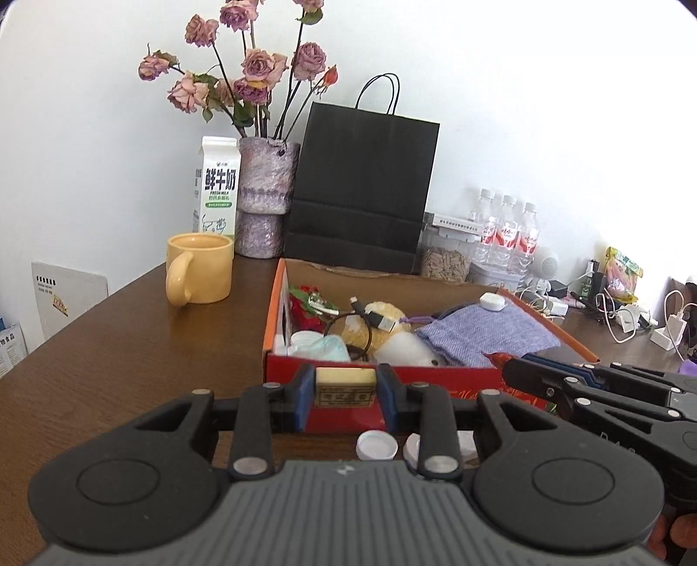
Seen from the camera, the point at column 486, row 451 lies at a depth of 7.4 cm.
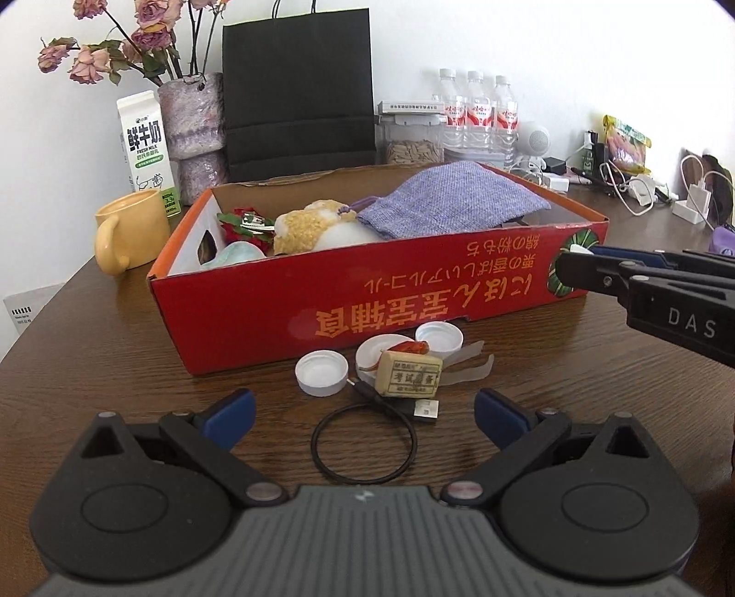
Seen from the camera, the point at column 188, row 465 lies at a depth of 7.1 cm.
